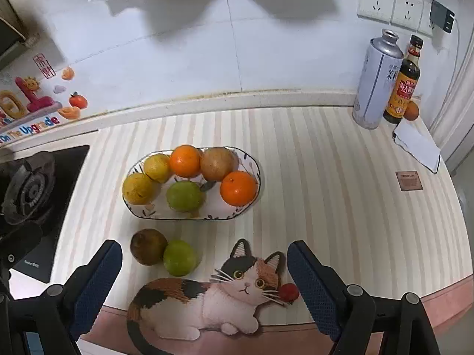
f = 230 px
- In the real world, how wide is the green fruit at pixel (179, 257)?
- about 5.9 cm
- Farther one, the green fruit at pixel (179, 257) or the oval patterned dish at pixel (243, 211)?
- the oval patterned dish
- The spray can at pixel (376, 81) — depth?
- about 34.0 cm
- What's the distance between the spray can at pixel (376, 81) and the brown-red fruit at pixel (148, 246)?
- about 54.6 cm
